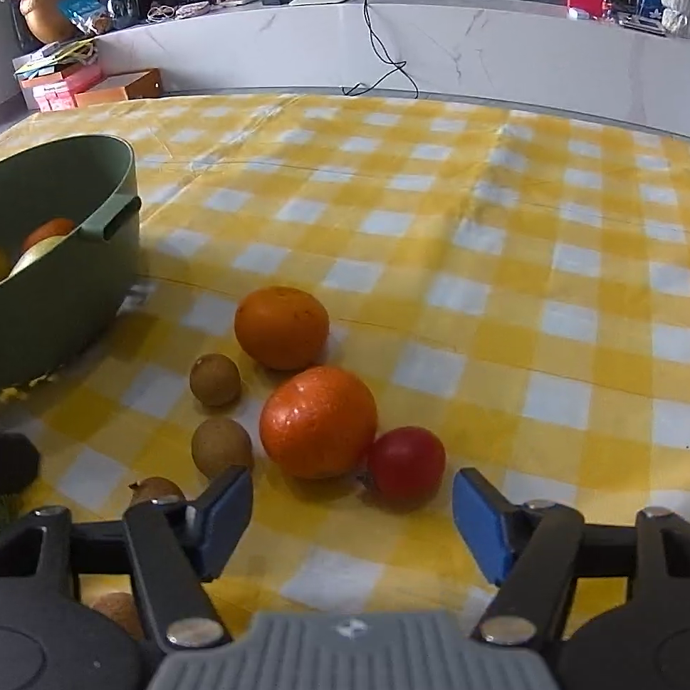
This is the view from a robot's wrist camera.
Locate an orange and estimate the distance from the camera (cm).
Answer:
[319, 422], 19 cm
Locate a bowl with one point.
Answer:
[27, 328]
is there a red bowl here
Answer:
No.
